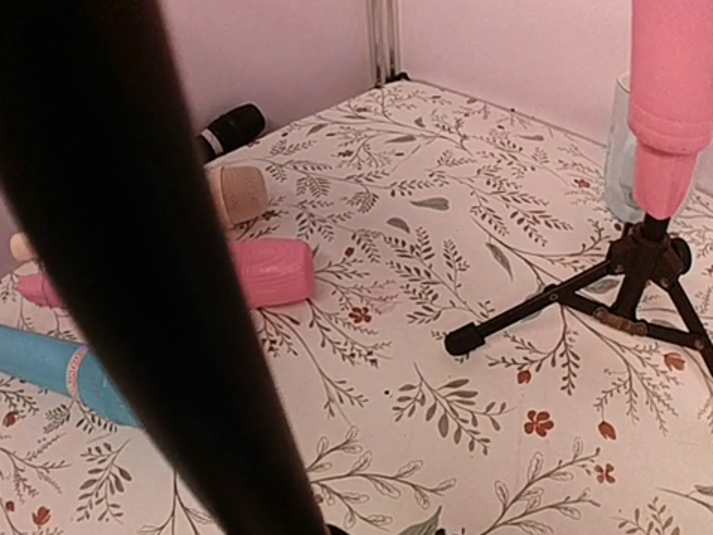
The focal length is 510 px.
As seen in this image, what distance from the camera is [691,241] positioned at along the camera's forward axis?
0.35 meters

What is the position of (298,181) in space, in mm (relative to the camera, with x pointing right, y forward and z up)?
(-51, 448, 77)

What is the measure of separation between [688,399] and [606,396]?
5.5cm

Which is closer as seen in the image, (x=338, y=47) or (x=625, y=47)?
(x=625, y=47)

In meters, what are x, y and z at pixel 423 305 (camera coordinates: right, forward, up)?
(0.043, 0.321, -0.024)

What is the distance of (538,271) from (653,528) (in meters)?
0.19

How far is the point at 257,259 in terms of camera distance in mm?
306

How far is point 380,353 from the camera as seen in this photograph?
29.4 centimetres

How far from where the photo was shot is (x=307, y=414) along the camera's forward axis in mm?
264

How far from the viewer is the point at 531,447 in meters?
0.24

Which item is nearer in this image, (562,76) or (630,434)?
(630,434)

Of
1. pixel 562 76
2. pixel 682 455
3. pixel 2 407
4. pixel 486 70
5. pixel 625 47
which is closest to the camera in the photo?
pixel 682 455

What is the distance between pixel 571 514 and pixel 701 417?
0.10m

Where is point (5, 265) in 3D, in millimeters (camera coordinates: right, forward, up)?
(-366, 445, 8)

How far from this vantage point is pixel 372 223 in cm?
39.2

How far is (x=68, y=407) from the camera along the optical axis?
27.2 cm

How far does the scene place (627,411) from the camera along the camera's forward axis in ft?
0.81

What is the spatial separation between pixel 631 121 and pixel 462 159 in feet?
1.02

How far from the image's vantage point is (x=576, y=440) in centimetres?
23.9

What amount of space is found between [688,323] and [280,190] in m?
0.33

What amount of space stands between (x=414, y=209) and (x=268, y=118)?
294 mm

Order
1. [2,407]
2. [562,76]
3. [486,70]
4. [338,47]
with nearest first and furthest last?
[2,407] → [562,76] → [486,70] → [338,47]
